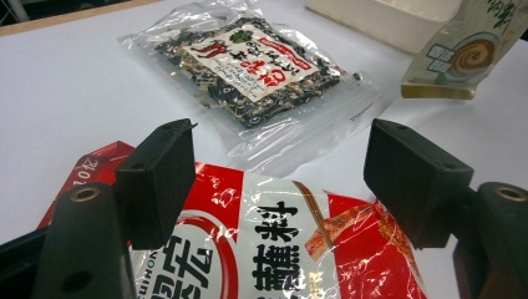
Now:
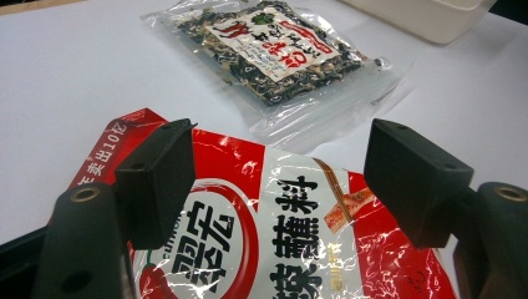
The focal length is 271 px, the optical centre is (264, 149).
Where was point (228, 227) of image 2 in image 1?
[206, 261]
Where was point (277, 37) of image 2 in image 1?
[255, 56]
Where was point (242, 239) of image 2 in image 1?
[221, 273]
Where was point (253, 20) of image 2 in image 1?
[231, 38]
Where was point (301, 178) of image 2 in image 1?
[281, 204]
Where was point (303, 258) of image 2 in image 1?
[284, 290]
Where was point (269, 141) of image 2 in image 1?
[248, 166]
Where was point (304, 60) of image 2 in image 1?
[283, 78]
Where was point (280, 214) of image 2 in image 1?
[260, 244]
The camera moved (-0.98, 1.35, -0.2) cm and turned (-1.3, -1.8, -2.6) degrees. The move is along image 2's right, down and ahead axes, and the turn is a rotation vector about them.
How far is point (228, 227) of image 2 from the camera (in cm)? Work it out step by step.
Match in image 1: (206, 261)
Lens distortion: small
Corrected for the turn = (206, 261) rotated by (1.3, 1.8, 2.6) degrees = (211, 251)
Shift in y = 251 − 227 = 24 px
Pixels from centre = 251 − 149 = 102 px
Depth = (focal length × move down − pixels from centre × move ahead) / shift = (271 × 1.35 − 102 × (-0.2)) / 24 = (365.85 − (-20.4)) / 24 = 386.25 / 24 = 16.1 cm
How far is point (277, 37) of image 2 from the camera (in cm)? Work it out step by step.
Match in image 1: (255, 56)
Lens distortion: small
Corrected for the turn = (255, 56) rotated by (1.3, 1.8, 2.6) degrees = (268, 49)
Shift in y = 49 − 37 = 12 px
Pixels from centre = 49 − 149 = -100 px
Depth = (focal length × move down − pixels from centre × move ahead) / shift = (271 × 1.35 − (-100) × (-0.2)) / 12 = (365.85 − 20) / 12 = 345.85 / 12 = 28.8 cm
